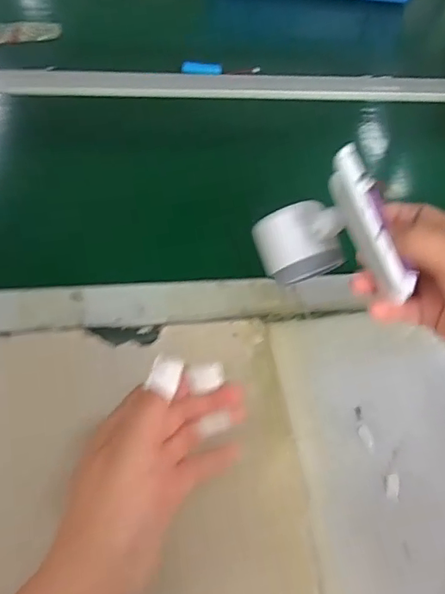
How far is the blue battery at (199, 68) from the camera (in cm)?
72.7
